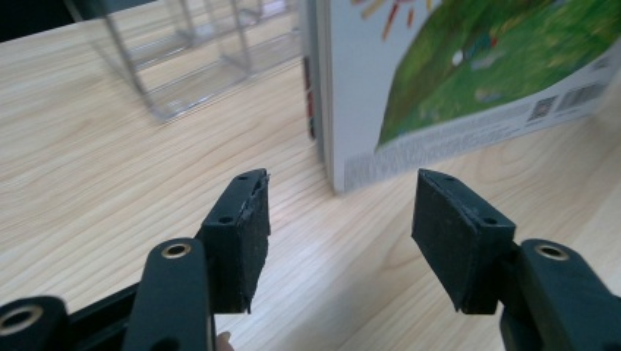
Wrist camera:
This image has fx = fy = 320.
Prompt: Which of these two is further from the camera: the book seen at <453, 81>, the surface at <101, 182>?
Response: The surface at <101, 182>.

Prompt: The surface at <125, 22> nearer to the lens than the surface at <239, 161>?
Response: No.

Prompt: Say how far the surface at <526, 136> is from the book seen at <453, 81>. (Unit: centimetres)
Response: 8.1cm.

Prompt: in the picture how much farther away the surface at <526, 136> is than the surface at <353, 135>
(Unit: centimetres)
Response: 4.5cm.

